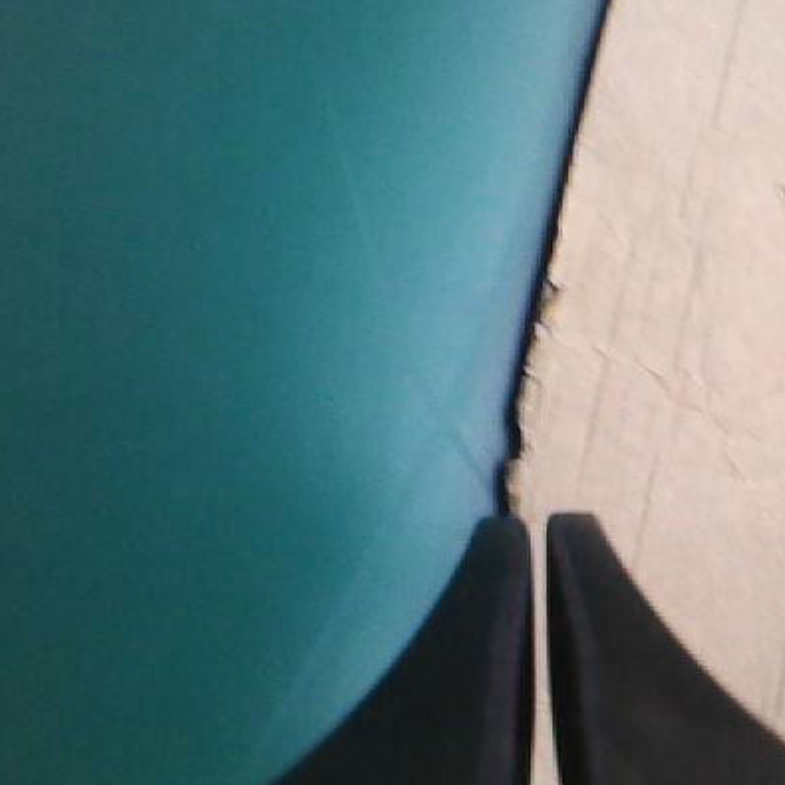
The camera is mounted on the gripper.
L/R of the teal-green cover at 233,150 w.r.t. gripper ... Left
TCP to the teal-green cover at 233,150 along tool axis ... 0.19 m
